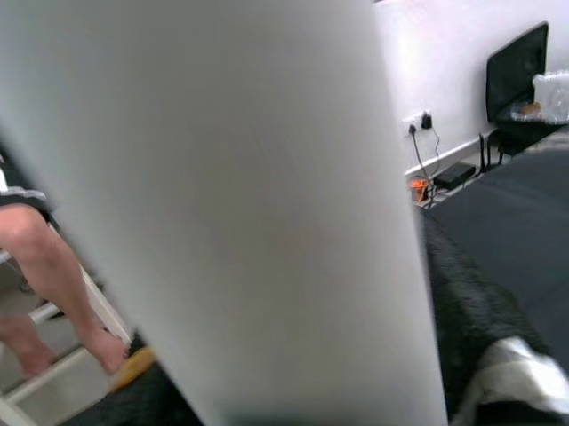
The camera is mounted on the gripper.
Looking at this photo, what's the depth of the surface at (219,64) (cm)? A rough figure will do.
about 4 cm
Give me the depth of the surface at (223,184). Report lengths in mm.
about 47 mm
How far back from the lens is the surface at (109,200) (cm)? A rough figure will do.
about 5 cm
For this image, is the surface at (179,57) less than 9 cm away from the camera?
yes
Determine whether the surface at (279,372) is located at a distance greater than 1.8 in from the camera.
yes
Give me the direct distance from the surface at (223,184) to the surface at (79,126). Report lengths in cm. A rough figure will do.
about 2 cm
